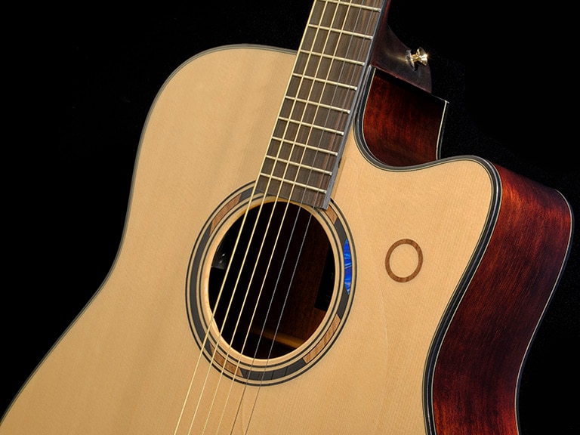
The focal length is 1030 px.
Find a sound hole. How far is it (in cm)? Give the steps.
Position in the image: (272, 280)
Endpoints: (252, 357), (291, 205)
Size in pixels = sqrt((291 - 252)^2 + (357 - 205)^2) = 157 px
Actual size ≈ 11.6 cm
Distance = focal length * actual size / size in pixels = 1030 * 11.6 / 157 = 76.1 cm
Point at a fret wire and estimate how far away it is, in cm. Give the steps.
Position in the image: (305, 146)
Endpoints: (272, 138), (337, 154)
Size in pixels = sqrt((337 - 272)^2 + (154 - 138)^2) = 67 px
Actual size ≈ 4.4 cm
Distance = focal length * actual size / size in pixels = 1030 * 4.4 / 67 = 67.6 cm
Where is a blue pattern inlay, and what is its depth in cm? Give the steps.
Position in the image: (347, 266)
Endpoints: (347, 239), (348, 294)
Size in pixels = sqrt((348 - 347)^2 + (294 - 239)^2) = 55 px
Actual size ≈ 3.4 cm
Distance = focal length * actual size / size in pixels = 1030 * 3.4 / 55 = 63.7 cm
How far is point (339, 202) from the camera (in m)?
0.66
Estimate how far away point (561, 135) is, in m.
0.78
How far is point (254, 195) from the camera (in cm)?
68.7
